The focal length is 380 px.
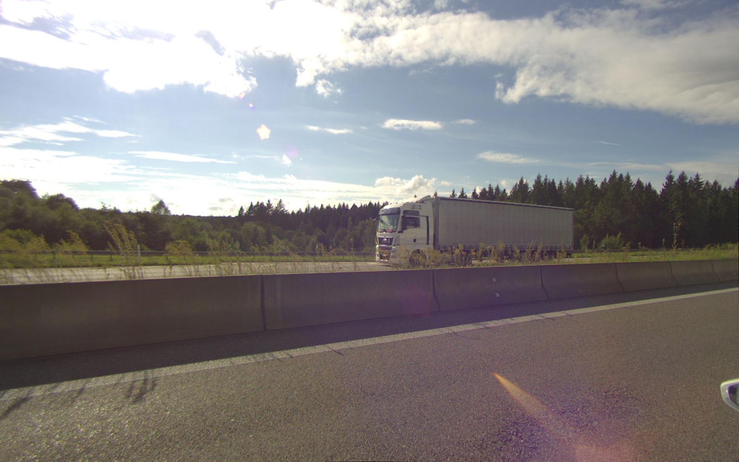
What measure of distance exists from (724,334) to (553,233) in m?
24.0

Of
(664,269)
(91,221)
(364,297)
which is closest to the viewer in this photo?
(364,297)

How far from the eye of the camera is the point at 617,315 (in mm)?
7290

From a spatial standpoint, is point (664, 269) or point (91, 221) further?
point (91, 221)

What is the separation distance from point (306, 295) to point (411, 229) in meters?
16.2

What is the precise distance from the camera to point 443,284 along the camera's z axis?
26.2 ft

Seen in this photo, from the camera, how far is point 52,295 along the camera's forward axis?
4.74 meters

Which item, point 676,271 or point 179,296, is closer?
point 179,296

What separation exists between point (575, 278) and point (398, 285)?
19.2 feet

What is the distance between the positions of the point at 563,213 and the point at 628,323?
24523mm

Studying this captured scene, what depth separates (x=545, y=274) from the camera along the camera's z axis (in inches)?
386

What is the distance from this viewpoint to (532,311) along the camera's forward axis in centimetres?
738

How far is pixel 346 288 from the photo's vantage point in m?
6.79

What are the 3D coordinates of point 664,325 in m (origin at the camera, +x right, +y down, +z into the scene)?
(5.05, 1.51, 6.54)

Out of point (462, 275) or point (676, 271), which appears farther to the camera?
point (676, 271)

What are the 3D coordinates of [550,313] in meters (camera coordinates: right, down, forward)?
(3.46, 1.49, 7.37)

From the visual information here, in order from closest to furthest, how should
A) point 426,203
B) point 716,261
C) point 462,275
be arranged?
point 462,275 → point 716,261 → point 426,203

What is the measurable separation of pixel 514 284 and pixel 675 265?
28.5ft

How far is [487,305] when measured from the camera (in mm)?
7948

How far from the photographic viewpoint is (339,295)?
22.2 ft

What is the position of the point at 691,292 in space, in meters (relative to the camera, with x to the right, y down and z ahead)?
(8.83, 1.55, 10.50)

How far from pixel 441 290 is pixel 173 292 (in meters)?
4.98

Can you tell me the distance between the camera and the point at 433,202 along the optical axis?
73.9 feet
